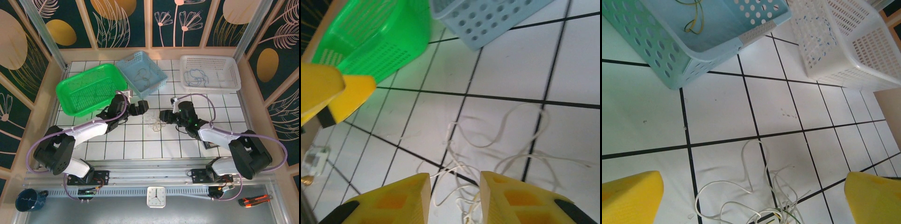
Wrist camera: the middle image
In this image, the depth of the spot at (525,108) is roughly 19.4 centimeters.
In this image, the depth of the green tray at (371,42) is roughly 27.4 centimeters.
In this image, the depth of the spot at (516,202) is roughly 7.1 centimeters.
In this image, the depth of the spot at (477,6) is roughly 20.4 centimeters.
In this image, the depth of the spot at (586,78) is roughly 16.9 centimeters.
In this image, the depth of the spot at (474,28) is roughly 23.1 centimeters.
